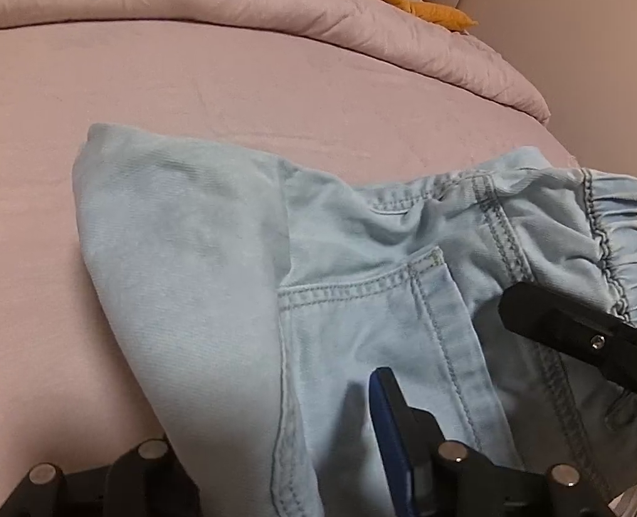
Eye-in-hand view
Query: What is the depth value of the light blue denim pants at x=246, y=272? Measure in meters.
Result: Depth: 0.12 meters.
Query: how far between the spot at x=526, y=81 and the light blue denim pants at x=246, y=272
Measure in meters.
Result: 0.90 meters or so.
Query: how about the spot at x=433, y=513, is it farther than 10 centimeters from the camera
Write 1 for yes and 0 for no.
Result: 0
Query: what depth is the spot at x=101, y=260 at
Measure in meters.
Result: 0.10 meters from the camera.
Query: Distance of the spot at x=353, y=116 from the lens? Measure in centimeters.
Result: Around 37 centimeters.
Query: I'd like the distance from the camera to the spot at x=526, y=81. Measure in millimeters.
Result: Roughly 733 millimeters from the viewpoint.
